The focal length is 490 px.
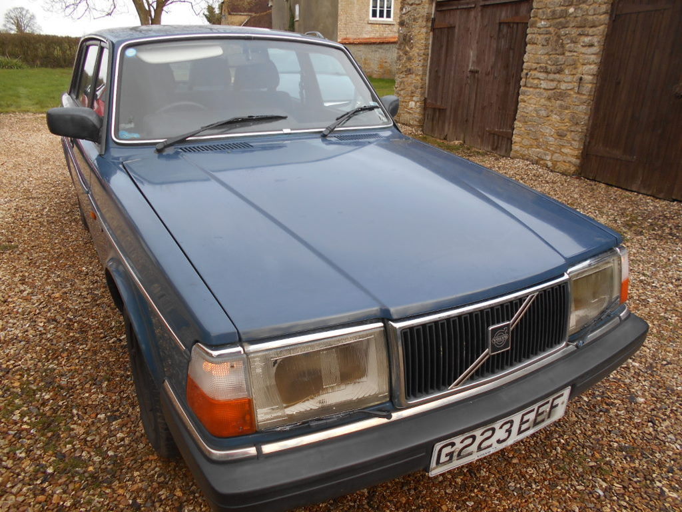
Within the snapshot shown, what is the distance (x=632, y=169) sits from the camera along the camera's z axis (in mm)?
6074

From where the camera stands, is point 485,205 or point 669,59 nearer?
point 485,205

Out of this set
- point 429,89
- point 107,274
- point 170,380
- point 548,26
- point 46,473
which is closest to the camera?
point 170,380

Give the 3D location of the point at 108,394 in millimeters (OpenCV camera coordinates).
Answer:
(-1203, 714, 2518)

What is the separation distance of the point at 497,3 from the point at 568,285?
289 inches

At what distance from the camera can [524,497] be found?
1990mm

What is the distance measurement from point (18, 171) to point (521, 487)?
7756 millimetres

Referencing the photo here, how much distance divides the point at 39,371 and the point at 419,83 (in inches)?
339

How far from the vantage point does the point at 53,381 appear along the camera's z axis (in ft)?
8.57

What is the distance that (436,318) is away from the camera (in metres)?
1.48

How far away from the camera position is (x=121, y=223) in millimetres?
2018

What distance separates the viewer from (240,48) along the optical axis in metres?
2.87

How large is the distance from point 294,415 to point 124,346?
1910mm

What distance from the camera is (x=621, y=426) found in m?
2.41

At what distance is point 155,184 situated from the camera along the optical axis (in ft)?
6.94

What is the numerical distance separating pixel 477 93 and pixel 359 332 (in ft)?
25.7

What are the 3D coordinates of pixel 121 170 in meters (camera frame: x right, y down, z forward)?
(-1.03, -0.40, 2.30)

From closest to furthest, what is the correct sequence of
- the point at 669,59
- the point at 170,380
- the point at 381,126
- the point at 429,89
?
the point at 170,380 → the point at 381,126 → the point at 669,59 → the point at 429,89

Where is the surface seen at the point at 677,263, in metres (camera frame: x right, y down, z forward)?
(2.95, 0.07, 4.28)

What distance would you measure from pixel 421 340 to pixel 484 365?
1.02 ft

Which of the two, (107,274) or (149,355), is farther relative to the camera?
(107,274)

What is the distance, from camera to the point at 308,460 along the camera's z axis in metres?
1.36

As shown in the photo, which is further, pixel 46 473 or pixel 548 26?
pixel 548 26
